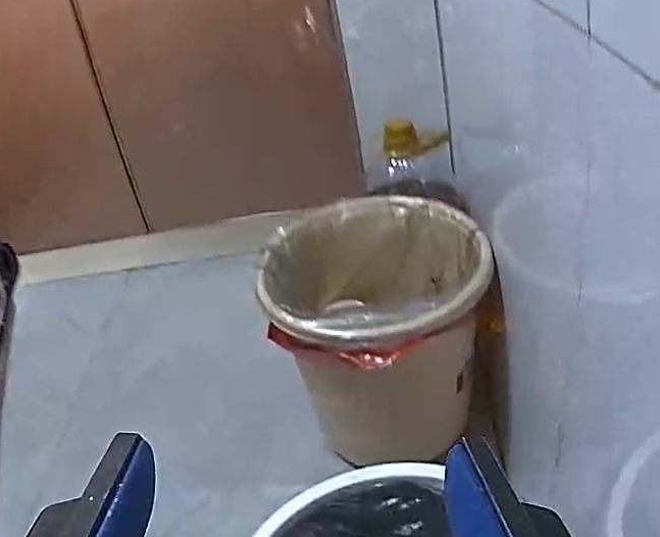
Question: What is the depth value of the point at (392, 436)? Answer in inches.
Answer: 29

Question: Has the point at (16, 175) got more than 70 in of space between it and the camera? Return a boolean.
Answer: false

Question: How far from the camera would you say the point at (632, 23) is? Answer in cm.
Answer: 23

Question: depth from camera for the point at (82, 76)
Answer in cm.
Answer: 106

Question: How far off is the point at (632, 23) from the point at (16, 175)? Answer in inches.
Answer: 48

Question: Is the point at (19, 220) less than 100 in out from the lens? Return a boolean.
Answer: true

